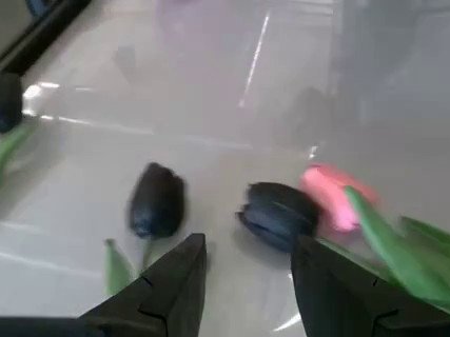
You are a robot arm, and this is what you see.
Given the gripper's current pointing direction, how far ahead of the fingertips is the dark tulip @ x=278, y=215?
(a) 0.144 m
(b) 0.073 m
b
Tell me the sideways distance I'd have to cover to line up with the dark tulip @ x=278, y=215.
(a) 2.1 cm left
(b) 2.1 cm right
b
